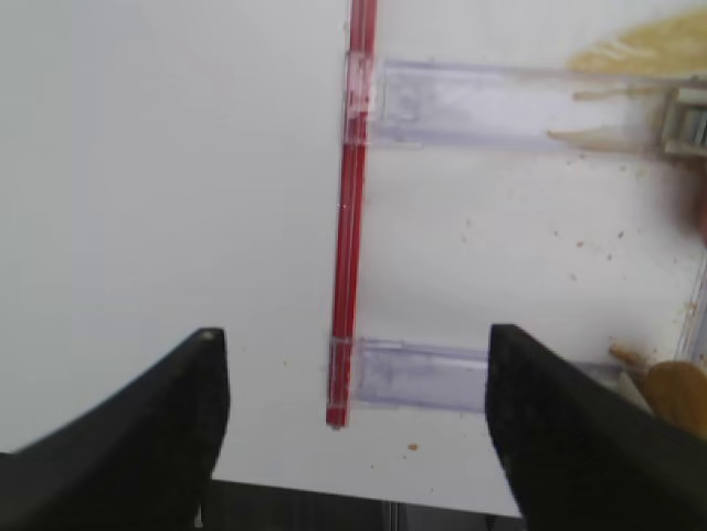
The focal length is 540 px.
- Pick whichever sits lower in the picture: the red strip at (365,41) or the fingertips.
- the fingertips
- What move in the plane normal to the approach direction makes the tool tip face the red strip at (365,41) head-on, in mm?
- right by 5mm and up by 64mm
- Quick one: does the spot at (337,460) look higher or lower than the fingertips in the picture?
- lower
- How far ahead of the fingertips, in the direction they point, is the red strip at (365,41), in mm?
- approximately 141mm
